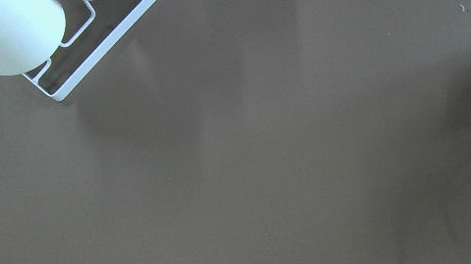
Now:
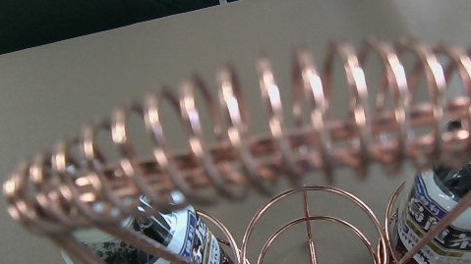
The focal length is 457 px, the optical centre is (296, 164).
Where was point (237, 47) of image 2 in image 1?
out of view
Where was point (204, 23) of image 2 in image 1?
out of view
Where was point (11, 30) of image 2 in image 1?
out of view
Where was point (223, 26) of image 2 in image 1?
out of view
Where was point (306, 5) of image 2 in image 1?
out of view
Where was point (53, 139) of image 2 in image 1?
out of view
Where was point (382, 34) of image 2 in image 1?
out of view
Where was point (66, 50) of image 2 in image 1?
out of view
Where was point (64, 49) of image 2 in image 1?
out of view
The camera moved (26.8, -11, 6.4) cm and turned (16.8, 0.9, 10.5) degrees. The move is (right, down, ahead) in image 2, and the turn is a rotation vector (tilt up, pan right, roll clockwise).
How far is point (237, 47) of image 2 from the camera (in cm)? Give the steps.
Match in image 1: out of view, so can't triangulate
Depth ≈ 48.8 cm
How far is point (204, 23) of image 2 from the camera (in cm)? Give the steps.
Match in image 1: out of view, so can't triangulate
Depth ≈ 50.6 cm
